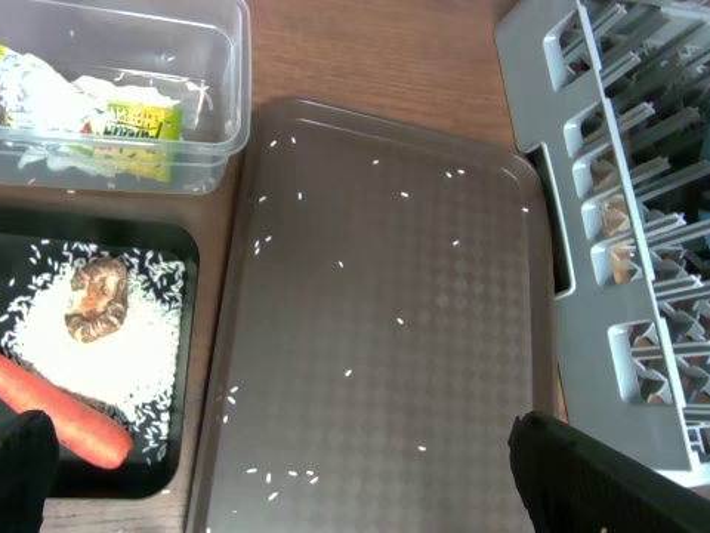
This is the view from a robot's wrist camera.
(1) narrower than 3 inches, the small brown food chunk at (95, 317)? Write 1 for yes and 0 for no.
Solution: 1
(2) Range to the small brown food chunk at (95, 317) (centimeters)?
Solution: Around 33.5 centimeters.
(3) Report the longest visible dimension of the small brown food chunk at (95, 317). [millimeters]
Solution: Around 58 millimeters.
